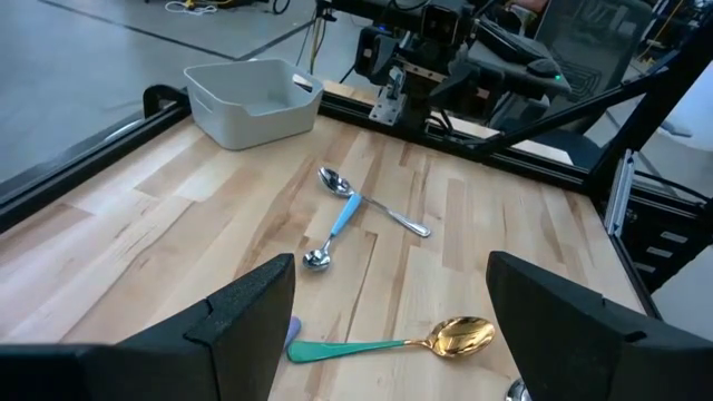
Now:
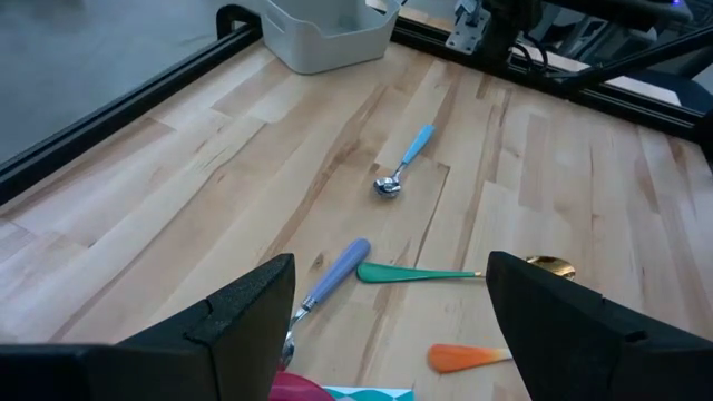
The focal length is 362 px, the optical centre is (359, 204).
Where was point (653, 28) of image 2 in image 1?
[545, 95]
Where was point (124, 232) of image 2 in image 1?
[23, 336]
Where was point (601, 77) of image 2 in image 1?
[507, 142]
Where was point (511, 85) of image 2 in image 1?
[431, 151]
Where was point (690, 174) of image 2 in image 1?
[585, 224]
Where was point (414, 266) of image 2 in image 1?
[346, 340]
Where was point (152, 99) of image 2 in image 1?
[67, 183]
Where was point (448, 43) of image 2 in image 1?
[371, 116]
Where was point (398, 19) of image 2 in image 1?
[324, 95]
